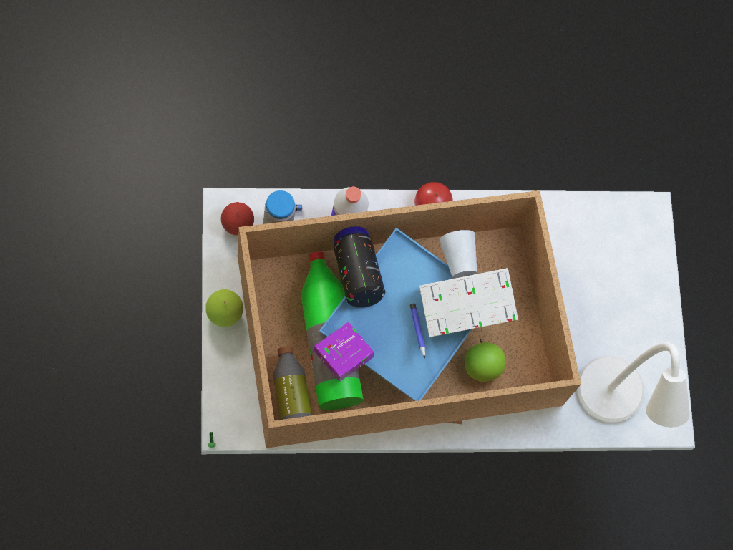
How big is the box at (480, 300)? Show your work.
True size ≈ 17.1 cm
Edges: (424, 311), (512, 294)
Apparent size = √((512 - 424)² + (311 - 294)²) = 90 px
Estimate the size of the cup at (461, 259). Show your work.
True size ≈ 8.8 cm
Edges: (456, 231), (465, 276)
Apparent size = √((465 - 456)² + (276 - 231)²) = 46 px
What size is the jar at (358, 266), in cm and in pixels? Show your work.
True size ≈ 16.0 cm
Edges: (348, 227), (368, 305)
Apparent size = √((368 - 348)² + (305 - 227)²) = 81 px
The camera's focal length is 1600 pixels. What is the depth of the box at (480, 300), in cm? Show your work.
Depth = focal length × true size / apparent size = 1600 × 17.1 / 90 = 304.0 cm
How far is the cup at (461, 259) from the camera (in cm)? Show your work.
Depth = focal length × true size / apparent size = 1600 × 8.8 / 46 = 306.1 cm
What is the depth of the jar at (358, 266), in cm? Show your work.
Depth = focal length × true size / apparent size = 1600 × 16.0 / 81 = 316.0 cm
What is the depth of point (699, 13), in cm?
428.0
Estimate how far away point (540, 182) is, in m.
4.077
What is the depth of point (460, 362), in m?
3.207
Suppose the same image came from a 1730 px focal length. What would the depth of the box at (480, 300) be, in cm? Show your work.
Depth = focal length × true size / apparent size = 1730 × 17.1 / 90 = 328.7 cm
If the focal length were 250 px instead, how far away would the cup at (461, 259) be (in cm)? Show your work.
Depth = focal length × true size / apparent size = 250 × 8.8 / 46 = 47.8 cm
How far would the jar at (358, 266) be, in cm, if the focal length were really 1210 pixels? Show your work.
Depth = focal length × true size / apparent size = 1210 × 16.0 / 81 = 239.0 cm
